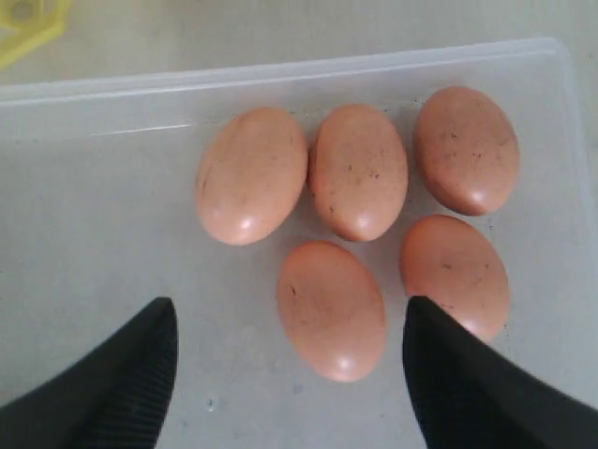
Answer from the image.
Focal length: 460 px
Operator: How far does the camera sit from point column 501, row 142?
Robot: The estimated depth of point column 501, row 142 from the camera is 18.7 cm.
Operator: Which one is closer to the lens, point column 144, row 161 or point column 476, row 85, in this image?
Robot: Of point column 144, row 161 and point column 476, row 85, the lower depth value goes to point column 144, row 161.
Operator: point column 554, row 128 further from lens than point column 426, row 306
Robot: Yes
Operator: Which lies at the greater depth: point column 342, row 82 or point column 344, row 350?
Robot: Of the two, point column 342, row 82 and point column 344, row 350, the farther is point column 342, row 82.
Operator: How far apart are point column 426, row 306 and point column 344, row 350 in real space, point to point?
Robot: The estimated distance from point column 344, row 350 to point column 426, row 306 is 7.5 cm.
